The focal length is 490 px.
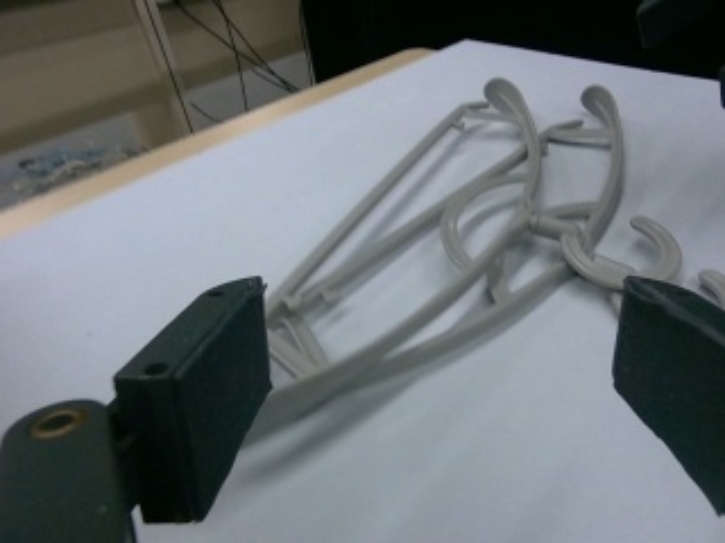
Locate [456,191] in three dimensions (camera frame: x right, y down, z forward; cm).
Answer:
(7.0, -5.9, 35.7)

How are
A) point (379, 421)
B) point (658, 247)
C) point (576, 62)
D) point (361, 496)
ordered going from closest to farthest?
point (361, 496) < point (379, 421) < point (658, 247) < point (576, 62)

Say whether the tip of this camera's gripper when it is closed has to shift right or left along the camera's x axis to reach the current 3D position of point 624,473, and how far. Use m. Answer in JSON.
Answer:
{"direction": "right", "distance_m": 0.085}

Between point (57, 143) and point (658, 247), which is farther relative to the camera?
point (57, 143)

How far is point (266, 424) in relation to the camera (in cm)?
22.9

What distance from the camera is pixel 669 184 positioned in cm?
33.6

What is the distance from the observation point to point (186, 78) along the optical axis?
165.2cm

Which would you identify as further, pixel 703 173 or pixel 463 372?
pixel 703 173

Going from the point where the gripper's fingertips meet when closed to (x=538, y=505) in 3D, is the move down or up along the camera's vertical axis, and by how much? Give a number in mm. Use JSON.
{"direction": "down", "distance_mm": 83}

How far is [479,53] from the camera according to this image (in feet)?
1.980

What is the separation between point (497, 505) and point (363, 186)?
25.9 cm

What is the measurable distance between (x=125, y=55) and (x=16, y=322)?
146.7 cm

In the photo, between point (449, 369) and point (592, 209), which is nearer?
point (449, 369)

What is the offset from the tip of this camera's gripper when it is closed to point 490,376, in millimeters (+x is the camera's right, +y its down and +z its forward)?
(43, 43, 120)

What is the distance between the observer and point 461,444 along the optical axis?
207 mm

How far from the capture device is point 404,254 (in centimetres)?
31.4

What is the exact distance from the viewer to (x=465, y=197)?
344 millimetres

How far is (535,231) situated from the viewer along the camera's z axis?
295mm

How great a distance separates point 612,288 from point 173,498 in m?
0.249

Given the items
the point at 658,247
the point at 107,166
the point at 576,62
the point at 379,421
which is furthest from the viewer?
the point at 107,166

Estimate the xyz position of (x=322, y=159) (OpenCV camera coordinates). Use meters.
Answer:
(-0.033, -0.097, 0.431)

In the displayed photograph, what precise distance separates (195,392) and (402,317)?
204 millimetres

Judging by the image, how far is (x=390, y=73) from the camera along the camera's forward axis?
581mm

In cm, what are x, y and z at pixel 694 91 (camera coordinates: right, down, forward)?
(32.3, -17.6, 45.0)

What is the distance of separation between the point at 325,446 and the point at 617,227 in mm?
227

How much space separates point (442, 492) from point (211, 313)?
0.480 ft

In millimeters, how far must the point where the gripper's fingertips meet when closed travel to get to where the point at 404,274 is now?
186
